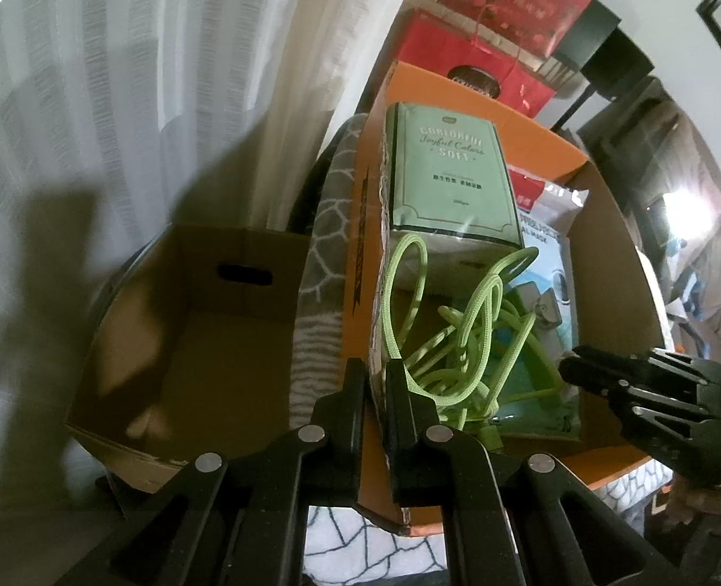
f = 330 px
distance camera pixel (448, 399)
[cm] 14.0 cm
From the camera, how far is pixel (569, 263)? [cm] 29.1 cm
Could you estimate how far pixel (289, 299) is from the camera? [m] 0.445 m
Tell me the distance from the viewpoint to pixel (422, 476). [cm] 7.0 cm
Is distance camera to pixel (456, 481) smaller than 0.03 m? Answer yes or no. no
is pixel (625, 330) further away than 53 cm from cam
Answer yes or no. no
